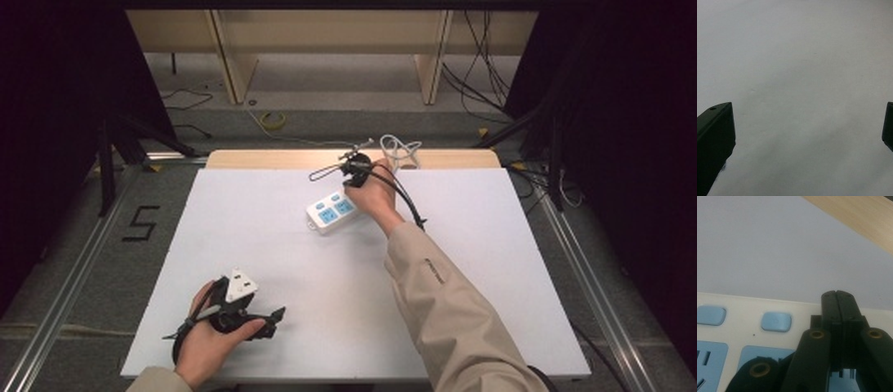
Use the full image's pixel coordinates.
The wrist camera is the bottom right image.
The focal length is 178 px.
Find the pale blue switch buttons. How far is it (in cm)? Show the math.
Position in the image: (775, 321)
Edges: (761, 322), (791, 322)
Apparent size = 791 - 761 = 30 px
Actual size: about 1.9 cm
Depth = focal length * actual size / apparent size = 178 * 1.9 / 30 = 11.3 cm
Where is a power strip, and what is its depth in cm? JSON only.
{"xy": [782, 339], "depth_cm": 10.9}
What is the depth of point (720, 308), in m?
0.113
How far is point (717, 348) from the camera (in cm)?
10.5
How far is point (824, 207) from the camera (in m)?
0.229
